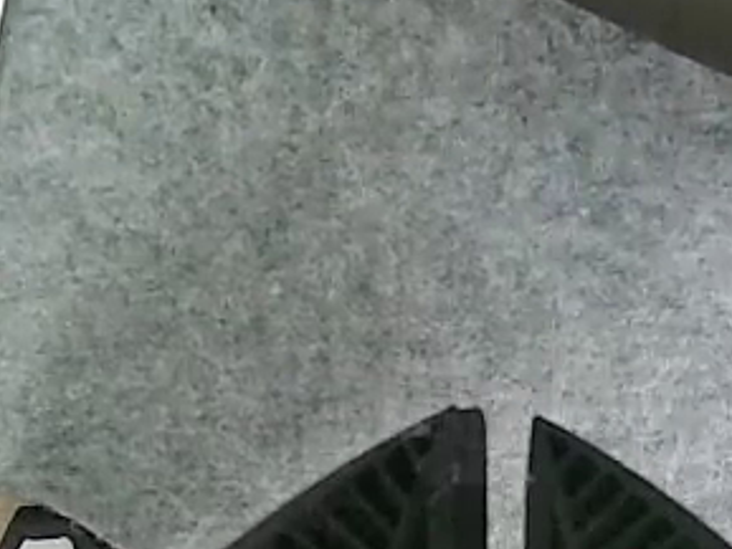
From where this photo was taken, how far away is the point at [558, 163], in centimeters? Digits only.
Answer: 23.9
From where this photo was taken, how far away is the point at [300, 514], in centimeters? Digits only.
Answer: 11.4
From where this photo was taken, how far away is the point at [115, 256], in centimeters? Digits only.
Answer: 24.8
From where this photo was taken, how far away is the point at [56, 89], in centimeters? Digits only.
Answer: 23.6
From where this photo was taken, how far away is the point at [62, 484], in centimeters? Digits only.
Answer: 26.6
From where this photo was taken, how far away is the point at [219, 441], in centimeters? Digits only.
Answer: 26.2
